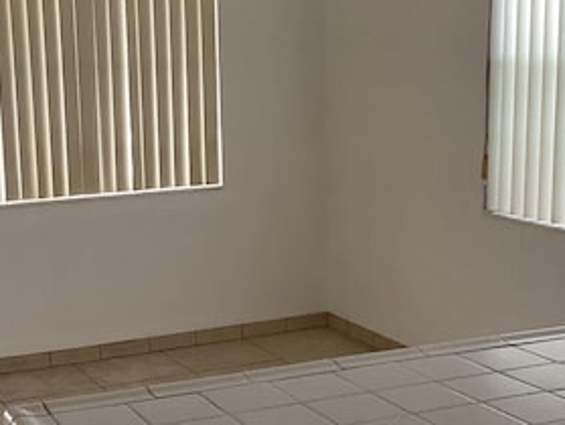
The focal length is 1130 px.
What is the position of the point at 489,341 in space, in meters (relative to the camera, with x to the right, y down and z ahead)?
(0.34, 0.22, 1.92)

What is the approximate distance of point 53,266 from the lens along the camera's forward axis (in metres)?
5.23

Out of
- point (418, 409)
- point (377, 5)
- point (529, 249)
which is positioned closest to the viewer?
point (418, 409)

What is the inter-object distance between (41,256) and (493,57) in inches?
86.5

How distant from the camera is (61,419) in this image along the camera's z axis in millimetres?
1574

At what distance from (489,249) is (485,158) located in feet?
1.22

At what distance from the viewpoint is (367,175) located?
5477 millimetres

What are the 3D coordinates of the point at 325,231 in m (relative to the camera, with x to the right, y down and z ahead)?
(0.22, 0.10, 5.89)

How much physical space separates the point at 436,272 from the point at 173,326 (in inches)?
53.2

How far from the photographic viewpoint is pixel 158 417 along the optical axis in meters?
1.58

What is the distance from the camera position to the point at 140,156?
538cm

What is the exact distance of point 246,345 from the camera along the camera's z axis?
563 centimetres

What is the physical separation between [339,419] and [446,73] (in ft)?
11.4

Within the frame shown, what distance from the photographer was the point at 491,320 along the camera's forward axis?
4744 millimetres

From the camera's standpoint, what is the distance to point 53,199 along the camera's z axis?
5186mm

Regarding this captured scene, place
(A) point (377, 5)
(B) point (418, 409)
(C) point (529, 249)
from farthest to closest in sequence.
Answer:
(A) point (377, 5) → (C) point (529, 249) → (B) point (418, 409)

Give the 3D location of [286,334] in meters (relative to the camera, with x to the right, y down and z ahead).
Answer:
(0.02, 0.63, 5.81)

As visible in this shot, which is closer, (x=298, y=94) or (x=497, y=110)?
(x=497, y=110)

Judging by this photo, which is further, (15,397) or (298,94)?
(298,94)

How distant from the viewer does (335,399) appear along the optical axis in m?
1.64

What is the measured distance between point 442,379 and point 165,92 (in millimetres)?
3856

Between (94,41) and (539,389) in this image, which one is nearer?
(539,389)

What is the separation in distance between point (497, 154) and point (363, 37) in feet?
3.59
